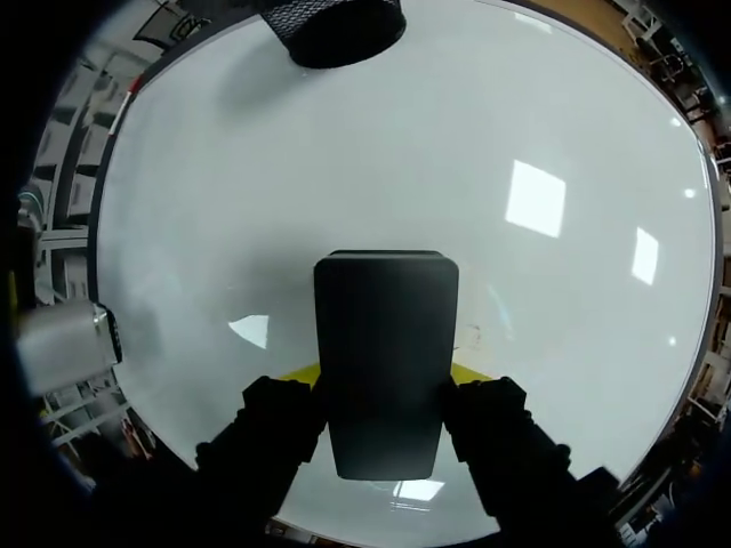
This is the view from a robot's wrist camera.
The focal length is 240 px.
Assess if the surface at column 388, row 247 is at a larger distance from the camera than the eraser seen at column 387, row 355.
Yes.
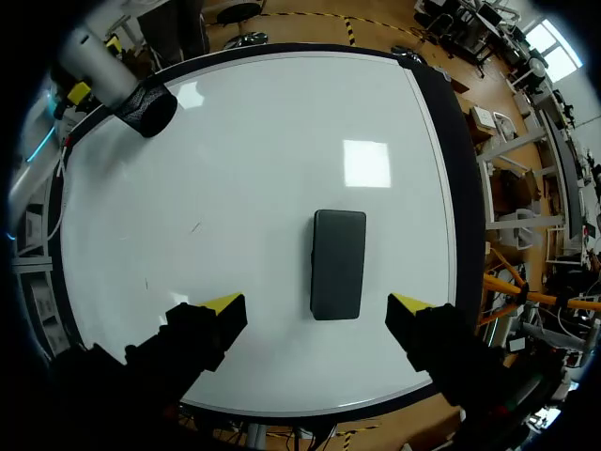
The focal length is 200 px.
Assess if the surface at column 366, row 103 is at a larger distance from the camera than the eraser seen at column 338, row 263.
Yes.
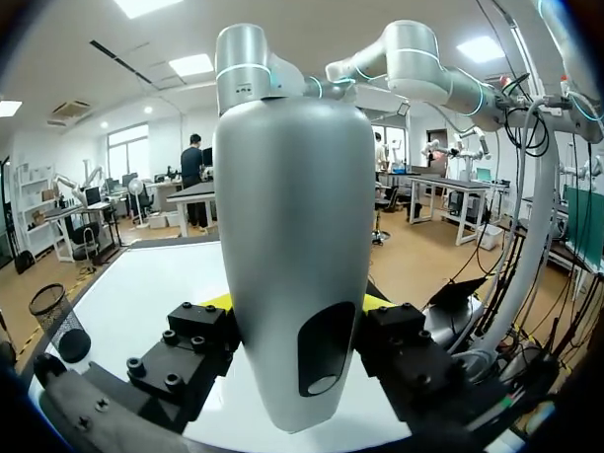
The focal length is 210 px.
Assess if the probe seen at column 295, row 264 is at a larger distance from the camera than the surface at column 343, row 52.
No.
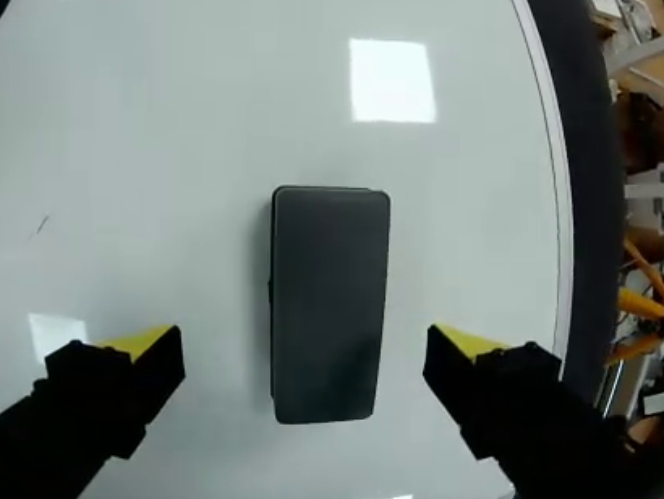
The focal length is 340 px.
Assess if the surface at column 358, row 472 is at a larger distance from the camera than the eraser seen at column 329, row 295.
Yes.
